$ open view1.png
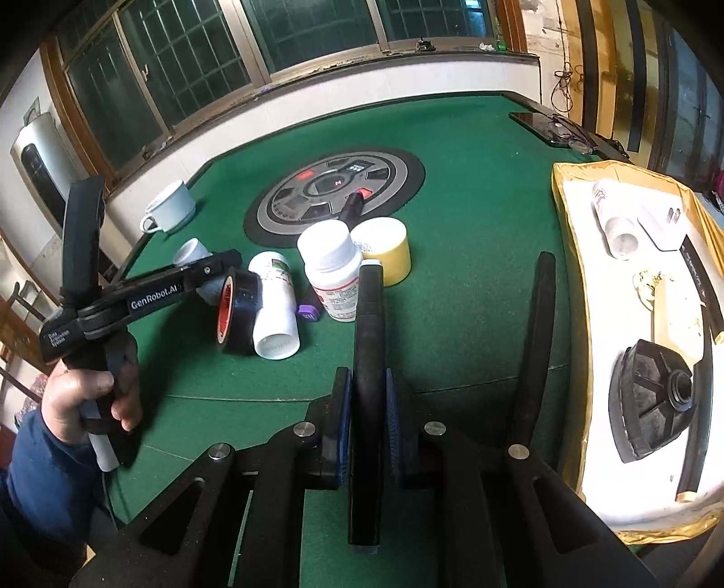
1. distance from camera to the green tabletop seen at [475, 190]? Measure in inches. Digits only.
9.6
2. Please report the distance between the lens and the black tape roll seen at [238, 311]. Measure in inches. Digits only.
6.2
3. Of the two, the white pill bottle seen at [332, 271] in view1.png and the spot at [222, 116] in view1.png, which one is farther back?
spot at [222, 116] in view1.png
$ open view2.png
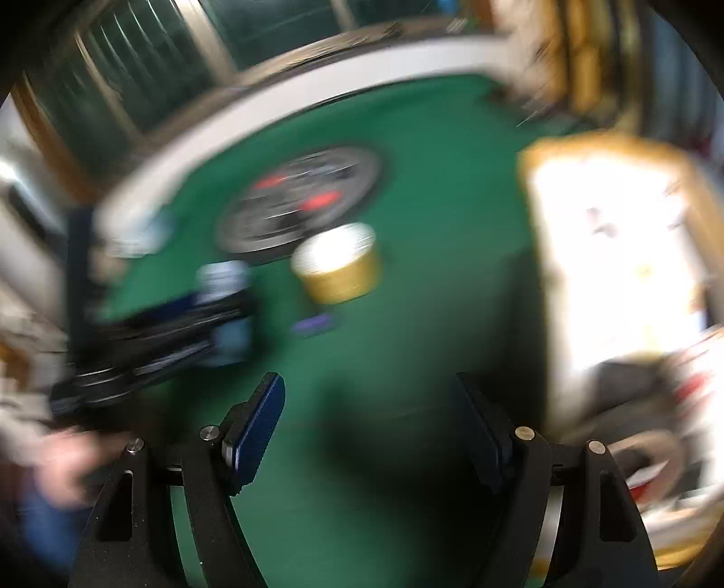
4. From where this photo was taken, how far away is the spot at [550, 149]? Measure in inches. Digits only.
6.8
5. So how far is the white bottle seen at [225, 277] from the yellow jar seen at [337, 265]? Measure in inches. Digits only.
3.7
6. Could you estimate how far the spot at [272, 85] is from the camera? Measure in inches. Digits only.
36.1
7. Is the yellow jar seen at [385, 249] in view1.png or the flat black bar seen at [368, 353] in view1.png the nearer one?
flat black bar
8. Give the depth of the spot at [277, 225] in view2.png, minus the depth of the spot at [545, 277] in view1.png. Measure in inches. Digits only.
4.6
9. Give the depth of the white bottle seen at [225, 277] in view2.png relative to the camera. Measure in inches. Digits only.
7.6
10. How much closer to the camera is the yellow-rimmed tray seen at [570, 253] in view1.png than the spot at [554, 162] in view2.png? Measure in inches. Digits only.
1.2
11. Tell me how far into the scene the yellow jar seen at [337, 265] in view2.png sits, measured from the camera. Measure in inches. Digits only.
6.4
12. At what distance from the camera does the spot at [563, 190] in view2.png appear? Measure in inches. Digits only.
6.6
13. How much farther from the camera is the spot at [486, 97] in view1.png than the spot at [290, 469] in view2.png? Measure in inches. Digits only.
13.6
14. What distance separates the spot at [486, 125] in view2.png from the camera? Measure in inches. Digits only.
11.2
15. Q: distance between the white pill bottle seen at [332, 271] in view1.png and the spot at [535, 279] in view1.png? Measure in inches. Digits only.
5.3
